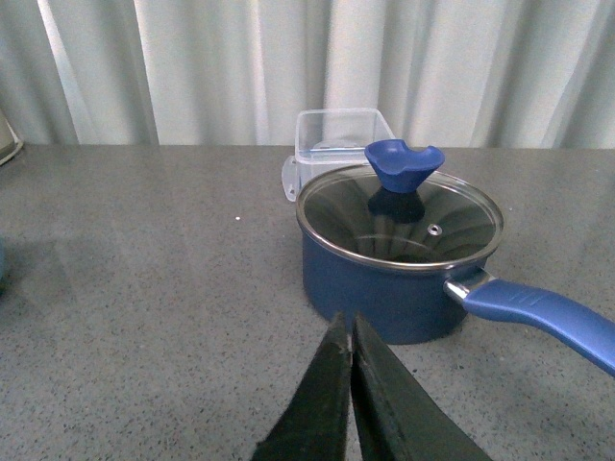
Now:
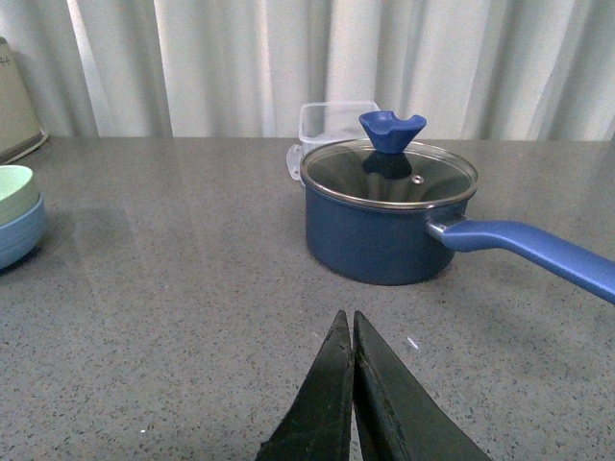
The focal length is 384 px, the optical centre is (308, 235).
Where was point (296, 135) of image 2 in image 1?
[292, 144]
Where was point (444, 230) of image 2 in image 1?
[466, 296]
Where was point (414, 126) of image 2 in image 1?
[430, 165]
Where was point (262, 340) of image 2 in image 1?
[251, 425]
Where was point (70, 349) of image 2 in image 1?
[21, 440]
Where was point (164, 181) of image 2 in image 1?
[147, 202]
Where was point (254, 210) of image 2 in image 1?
[245, 241]
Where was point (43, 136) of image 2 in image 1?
[18, 145]
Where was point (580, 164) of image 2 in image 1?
[601, 178]
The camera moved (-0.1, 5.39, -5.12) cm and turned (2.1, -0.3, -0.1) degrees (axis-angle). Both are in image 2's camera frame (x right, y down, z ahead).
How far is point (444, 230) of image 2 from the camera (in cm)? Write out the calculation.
In image 1: (466, 296)
Lens distortion: small
Corrected for the turn = (466, 296) rotated by (-2.1, 0.3, 0.1) degrees = (469, 311)
Shift in y = 311 - 230 = 81 px
Pixels from centre = 311 - 235 = 76 px
Depth = (focal length * move down - pixels from centre * move ahead) / shift = (384 * 5.39 - 76 * (-5.12)) / 81 = (2069.76 - (-389.12)) / 81 = 2458.88 / 81 = 30.4 cm
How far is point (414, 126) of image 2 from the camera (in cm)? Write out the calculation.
In image 1: (430, 165)
Lens distortion: small
Corrected for the turn = (430, 165) rotated by (-2.1, 0.3, 0.1) degrees = (432, 180)
Shift in y = 180 - 126 = 54 px
Pixels from centre = 180 - 235 = -55 px
Depth = (focal length * move down - pixels from centre * move ahead) / shift = (384 * 5.39 - (-55) * (-5.12)) / 54 = (2069.76 - 281.6) / 54 = 1788.16 / 54 = 33.1 cm
